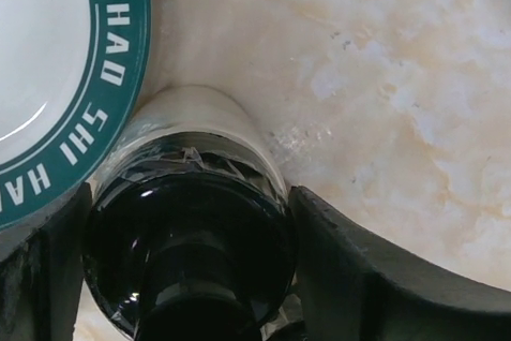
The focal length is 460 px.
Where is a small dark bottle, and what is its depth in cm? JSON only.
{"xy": [191, 245], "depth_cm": 10.3}
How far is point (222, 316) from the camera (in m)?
0.09
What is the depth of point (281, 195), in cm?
12.6
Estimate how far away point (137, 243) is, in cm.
11.3
